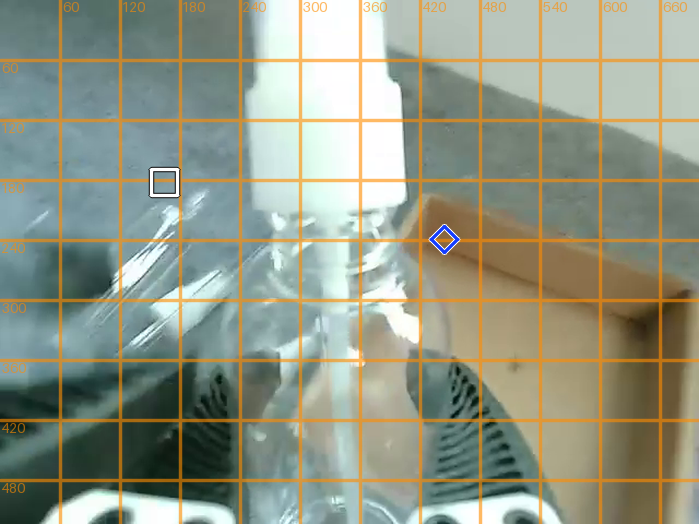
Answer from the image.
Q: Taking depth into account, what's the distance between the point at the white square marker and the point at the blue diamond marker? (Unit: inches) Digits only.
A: 7.6
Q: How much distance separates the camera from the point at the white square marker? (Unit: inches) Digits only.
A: 13.3
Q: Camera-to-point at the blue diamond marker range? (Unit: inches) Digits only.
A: 11.8
